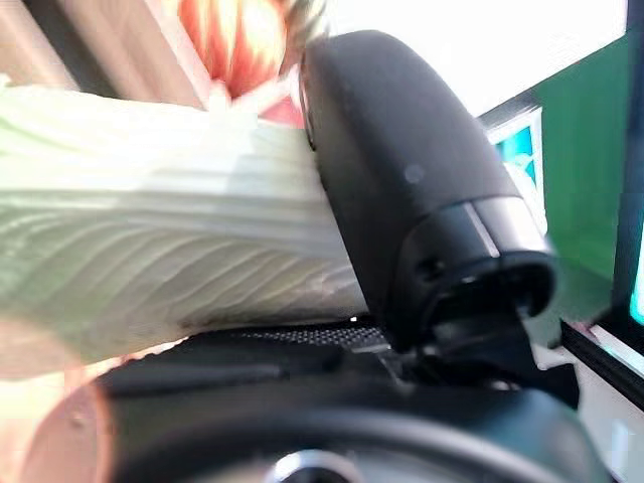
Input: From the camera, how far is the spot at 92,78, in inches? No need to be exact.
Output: 13 in
